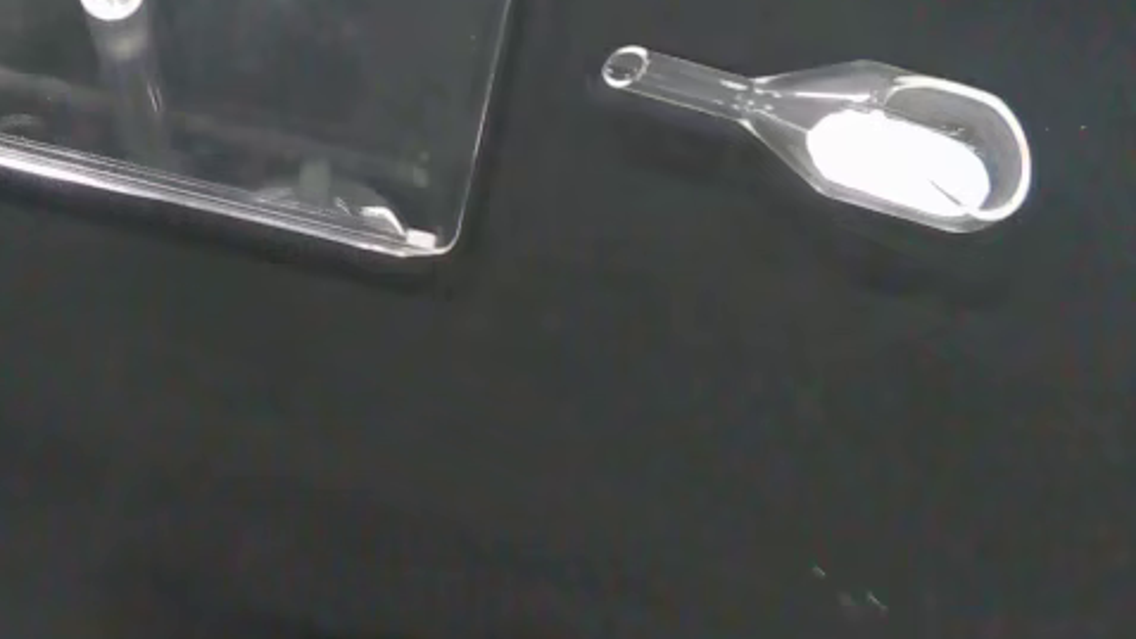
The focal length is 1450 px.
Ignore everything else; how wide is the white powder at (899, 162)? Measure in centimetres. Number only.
2.0

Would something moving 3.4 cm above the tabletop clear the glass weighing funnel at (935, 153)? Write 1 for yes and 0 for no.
1

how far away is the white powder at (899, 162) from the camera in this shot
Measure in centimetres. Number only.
36.5

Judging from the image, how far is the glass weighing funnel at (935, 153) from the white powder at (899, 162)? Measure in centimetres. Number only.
0.9

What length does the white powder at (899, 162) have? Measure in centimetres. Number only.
4.5

